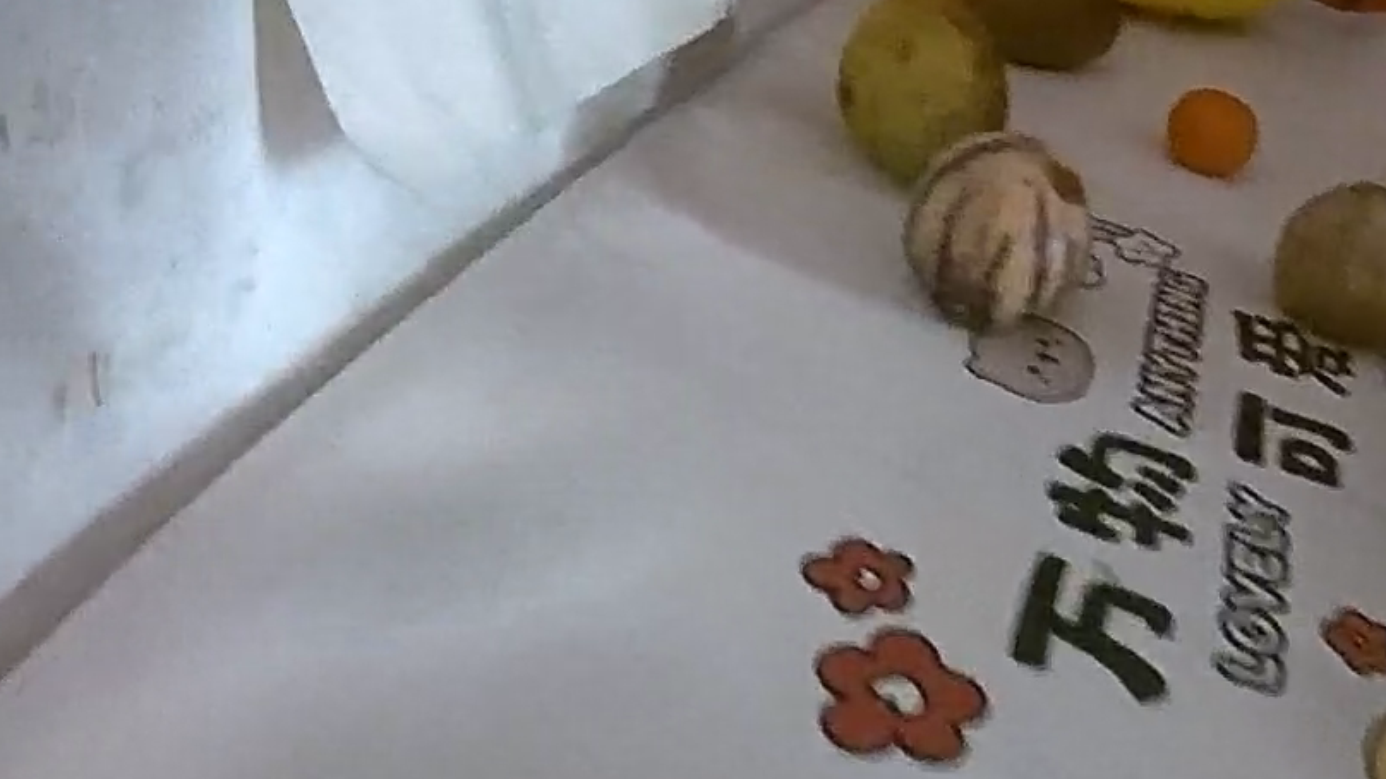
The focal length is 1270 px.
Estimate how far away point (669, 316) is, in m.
0.298
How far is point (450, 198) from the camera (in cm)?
29.2
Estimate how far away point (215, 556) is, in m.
0.212
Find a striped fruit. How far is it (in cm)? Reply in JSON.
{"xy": [999, 218], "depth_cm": 29.8}
